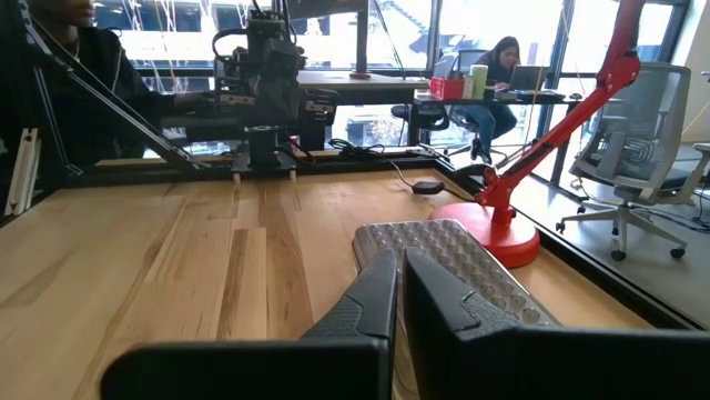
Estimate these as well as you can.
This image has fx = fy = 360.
How far does pixel (149, 206) lie from the point of view of this shot (mm)?
Roughly 576 millimeters.

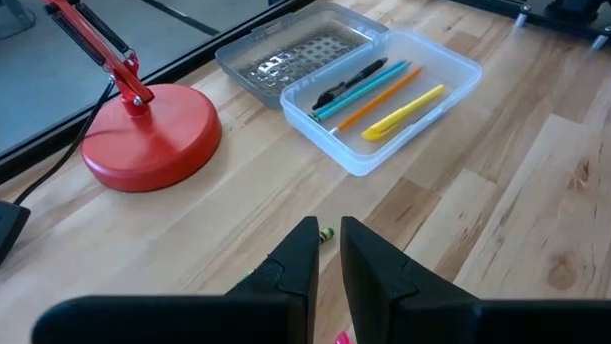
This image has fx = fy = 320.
How far does pixel (478, 110) lie from the point of view of this shot (mm)?
Roughly 397 millimeters.

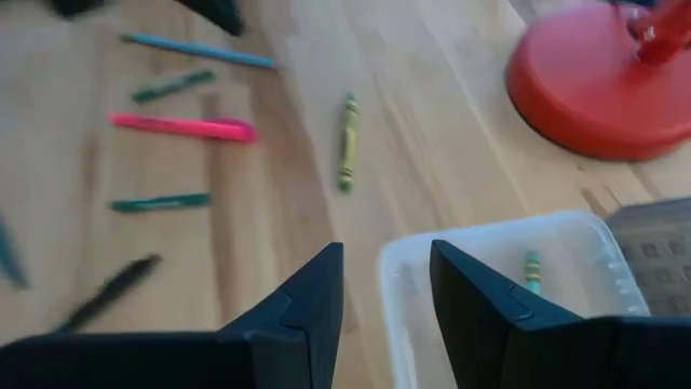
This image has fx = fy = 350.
How far does pixel (97, 47) lie from the point of view of this shot (mm)?
Roughly 360 millimeters.

